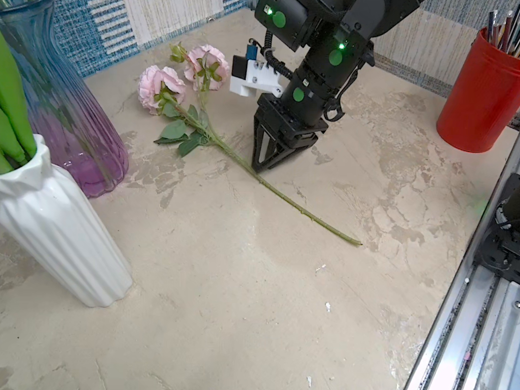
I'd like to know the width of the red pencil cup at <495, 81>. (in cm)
approx. 10.3 cm

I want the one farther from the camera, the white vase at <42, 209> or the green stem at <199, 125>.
the green stem

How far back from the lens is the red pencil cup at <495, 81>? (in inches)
approx. 18.8 in

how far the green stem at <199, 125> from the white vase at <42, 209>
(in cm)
approx. 31.4 cm

